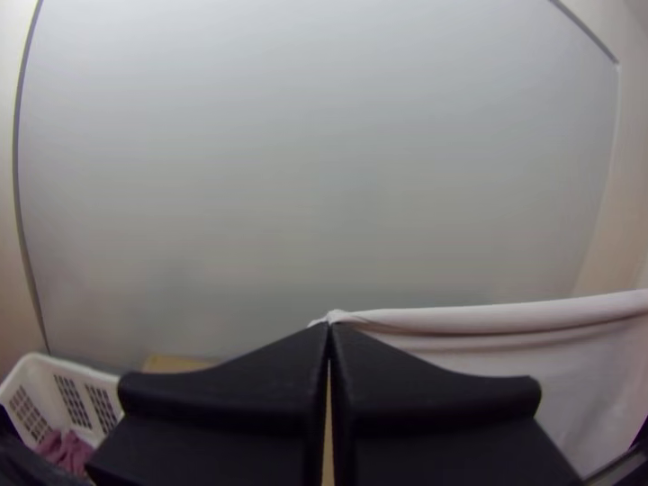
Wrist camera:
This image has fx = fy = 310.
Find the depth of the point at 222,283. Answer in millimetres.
649 millimetres
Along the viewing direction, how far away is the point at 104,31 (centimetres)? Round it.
45 centimetres
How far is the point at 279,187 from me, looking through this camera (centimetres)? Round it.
59 centimetres
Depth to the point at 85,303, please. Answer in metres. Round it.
0.65 metres
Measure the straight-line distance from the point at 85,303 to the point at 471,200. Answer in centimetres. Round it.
99 centimetres
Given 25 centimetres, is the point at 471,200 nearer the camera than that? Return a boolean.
false
